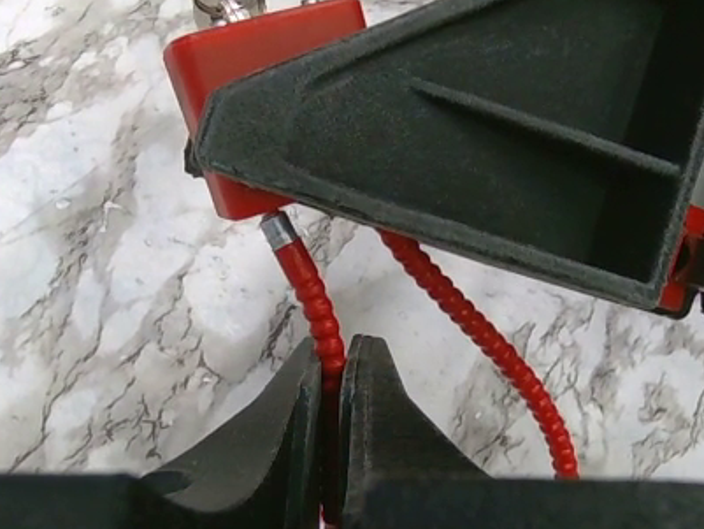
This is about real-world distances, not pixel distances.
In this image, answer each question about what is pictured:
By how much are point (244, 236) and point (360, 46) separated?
0.731 feet

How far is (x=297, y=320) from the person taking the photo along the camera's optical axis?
0.319 metres

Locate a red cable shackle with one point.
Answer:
[481, 336]

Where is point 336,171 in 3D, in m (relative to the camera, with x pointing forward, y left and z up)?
(0.112, 0.002, 0.015)

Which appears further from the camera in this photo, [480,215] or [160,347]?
[160,347]

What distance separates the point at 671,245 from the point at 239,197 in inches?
2.90

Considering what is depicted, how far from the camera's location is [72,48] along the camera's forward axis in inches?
12.93

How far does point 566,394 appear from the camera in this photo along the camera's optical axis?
0.356 metres

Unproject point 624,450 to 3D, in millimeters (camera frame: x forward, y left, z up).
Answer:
(355, -143, -98)

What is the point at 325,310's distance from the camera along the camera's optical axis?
0.404 feet

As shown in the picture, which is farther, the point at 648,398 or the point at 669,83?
the point at 648,398

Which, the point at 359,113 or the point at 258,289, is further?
the point at 258,289

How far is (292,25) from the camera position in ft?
0.366

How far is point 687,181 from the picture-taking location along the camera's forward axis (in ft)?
0.380

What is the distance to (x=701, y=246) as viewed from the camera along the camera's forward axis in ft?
0.395

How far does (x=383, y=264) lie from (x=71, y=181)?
0.489ft

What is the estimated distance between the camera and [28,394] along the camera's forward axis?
0.269 m

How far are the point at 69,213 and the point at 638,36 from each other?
24.7 centimetres
